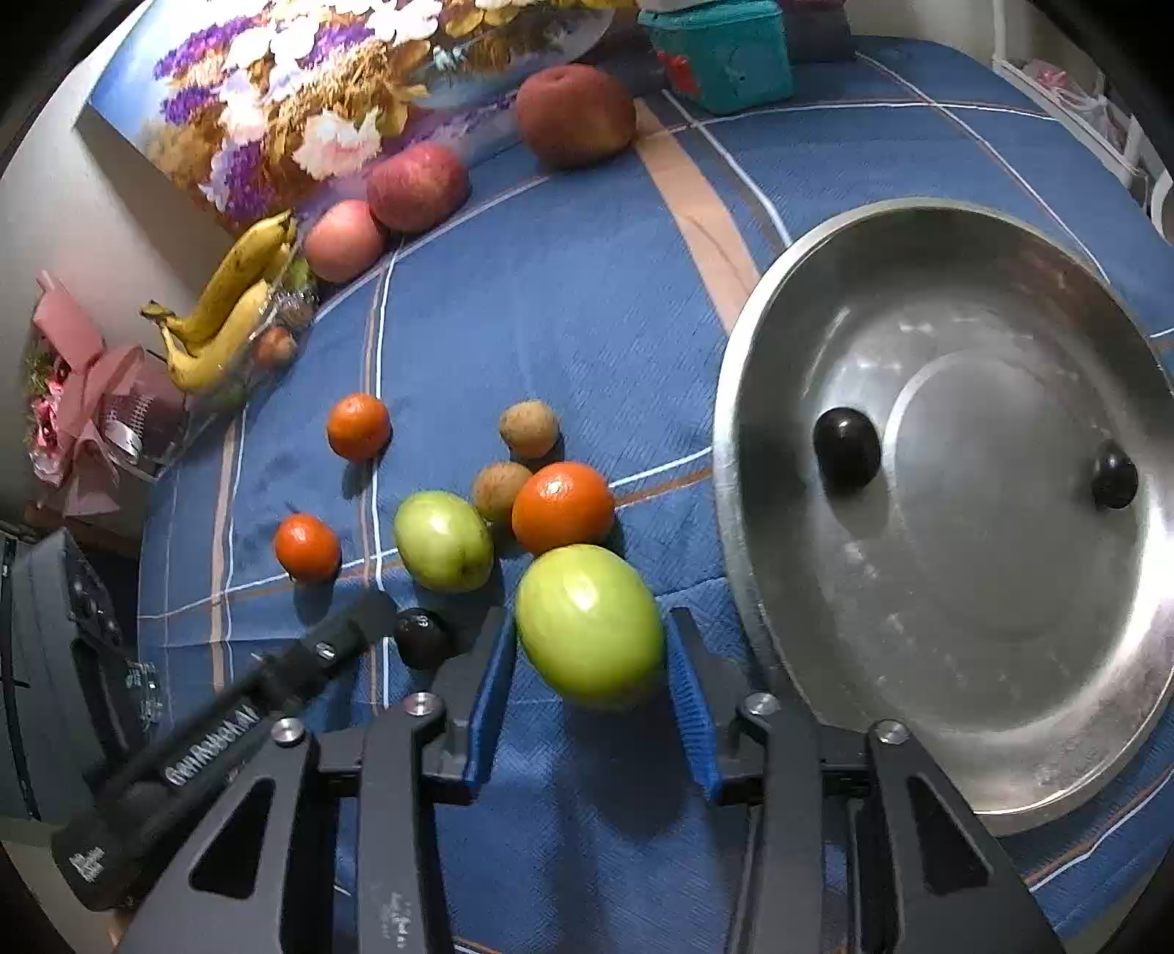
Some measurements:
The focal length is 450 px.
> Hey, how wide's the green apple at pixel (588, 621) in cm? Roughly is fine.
Roughly 4 cm
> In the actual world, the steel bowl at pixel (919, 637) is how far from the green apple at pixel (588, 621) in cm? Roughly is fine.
Roughly 12 cm
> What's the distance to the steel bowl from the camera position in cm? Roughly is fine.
Roughly 12 cm
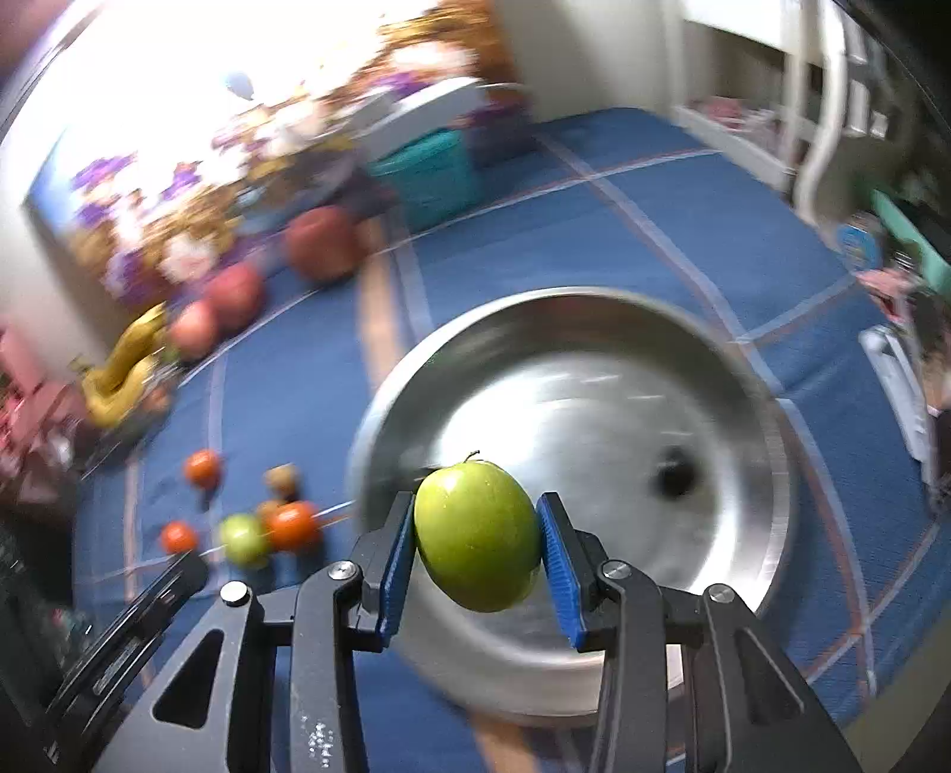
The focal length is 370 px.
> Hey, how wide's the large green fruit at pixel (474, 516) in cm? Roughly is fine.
Roughly 4 cm
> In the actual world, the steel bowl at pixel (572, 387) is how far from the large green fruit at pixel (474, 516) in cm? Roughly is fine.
Roughly 15 cm
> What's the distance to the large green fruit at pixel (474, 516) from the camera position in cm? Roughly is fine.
Roughly 10 cm
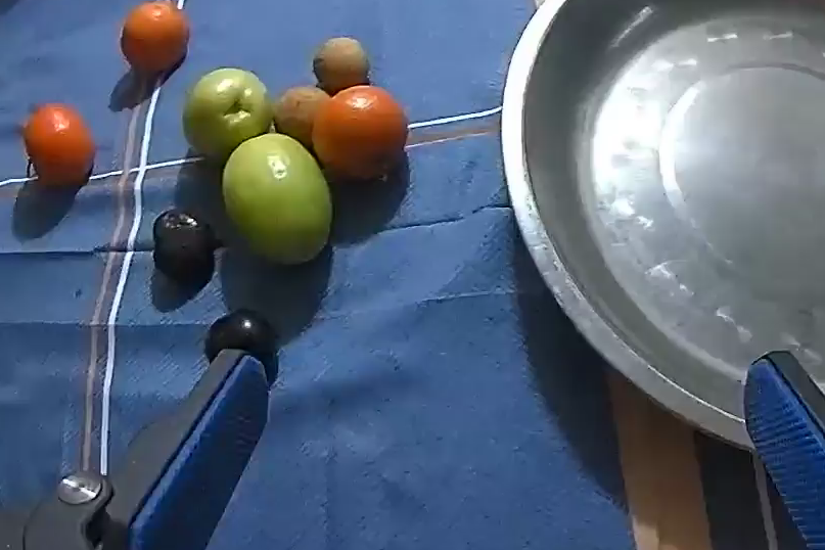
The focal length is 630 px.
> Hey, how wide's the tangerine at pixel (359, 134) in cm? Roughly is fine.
Roughly 4 cm
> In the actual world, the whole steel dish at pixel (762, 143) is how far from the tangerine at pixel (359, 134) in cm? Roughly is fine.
Roughly 16 cm
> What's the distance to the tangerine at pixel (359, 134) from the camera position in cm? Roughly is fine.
Roughly 23 cm
